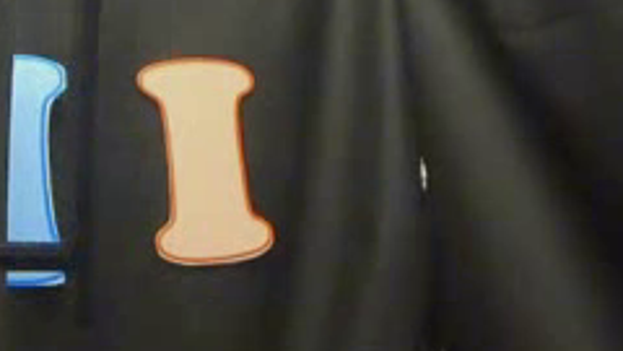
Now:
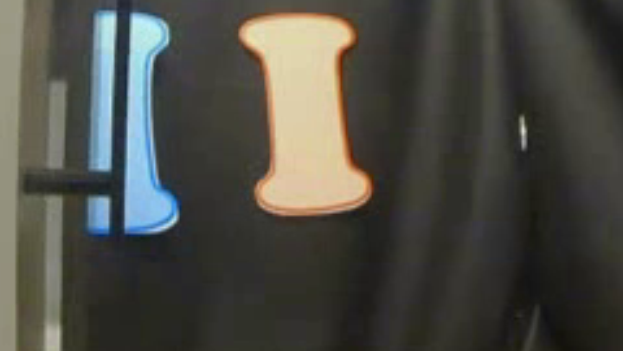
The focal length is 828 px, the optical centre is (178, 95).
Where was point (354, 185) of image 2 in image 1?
[255, 233]
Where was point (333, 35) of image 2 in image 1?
[232, 81]
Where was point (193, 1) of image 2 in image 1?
[90, 45]
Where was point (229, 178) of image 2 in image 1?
[129, 227]
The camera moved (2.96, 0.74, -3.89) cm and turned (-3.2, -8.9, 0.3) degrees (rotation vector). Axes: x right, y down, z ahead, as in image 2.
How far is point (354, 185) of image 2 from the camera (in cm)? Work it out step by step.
Same point in image 1: (255, 233)
Lens distortion: too large to triangulate
Estimated depth ≈ 112.4 cm
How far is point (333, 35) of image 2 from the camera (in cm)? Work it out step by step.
Same point in image 1: (232, 81)
Lens distortion: too large to triangulate
Estimated depth ≈ 115.7 cm
